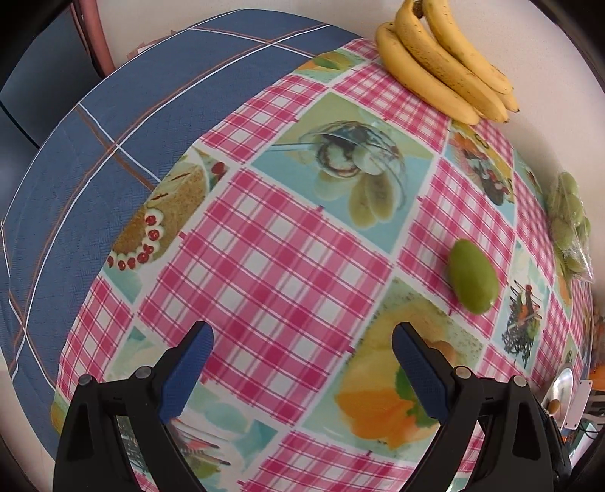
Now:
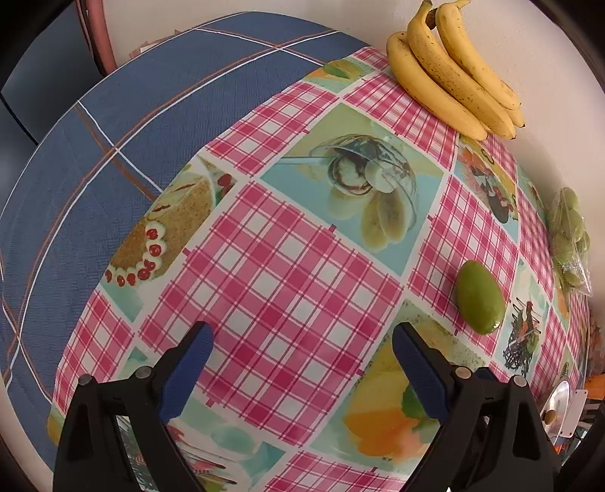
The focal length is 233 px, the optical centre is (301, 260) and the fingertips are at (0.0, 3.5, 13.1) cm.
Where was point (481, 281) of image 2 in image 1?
[475, 261]
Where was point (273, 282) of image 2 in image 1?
[263, 261]
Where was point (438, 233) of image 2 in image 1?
[428, 213]
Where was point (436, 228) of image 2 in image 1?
[427, 208]
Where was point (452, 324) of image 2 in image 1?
[446, 303]
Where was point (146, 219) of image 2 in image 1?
[146, 207]
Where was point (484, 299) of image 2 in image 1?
[478, 280]
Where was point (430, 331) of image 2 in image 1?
[422, 310]
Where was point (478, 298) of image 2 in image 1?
[472, 278]
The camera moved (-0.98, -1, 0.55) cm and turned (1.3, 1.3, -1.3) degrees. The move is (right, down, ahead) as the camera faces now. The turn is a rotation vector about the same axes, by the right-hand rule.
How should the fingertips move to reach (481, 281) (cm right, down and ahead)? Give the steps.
Match in image 1: (475, 261)
Lens distortion: too large to triangulate
Depth by eye ≈ 12.3 cm
Right of the camera ≈ 12.2 cm
Down from the camera ≈ 1.5 cm
Offset = (right, down, depth) − fingertips = (12.2, 1.5, 12.3) − (0.0, 3.5, 13.1) = (12.2, -2.0, -0.8) cm
Between the fingers? no
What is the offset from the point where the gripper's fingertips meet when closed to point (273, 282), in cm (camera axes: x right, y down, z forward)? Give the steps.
Match in image 1: (263, 261)
Lens distortion: small
Corrected for the turn = (263, 261) rotated by (-1.3, -1.3, 1.3) degrees = (257, 265)
Parallax in y = 265 − 282 = -17 px
Pixels from centre = 265 − 260 = 5 px
Depth = (focal length × move down − pixels from centre × move ahead) ÷ parallax = (233 × (-1) − 5 × 0.55) ÷ (-17) = (-233 − 2.75) ÷ (-17) = -235.75 ÷ (-17) = 13.9 cm
Right of the camera = (x − centre x) × depth ÷ focal length = (273 − 301) × 13.9 ÷ 233 = -1.7 cm
Down from the camera = (y − centre y) × depth ÷ focal length = (282 − 260) × 13.9 ÷ 233 = 1.3 cm
Offset = (right, down, depth) − fingertips = (-1.7, 1.3, 13.9) − (0.0, 3.5, 13.1) = (-1.7, -2.2, 0.8) cm
Between the fingers? maybe
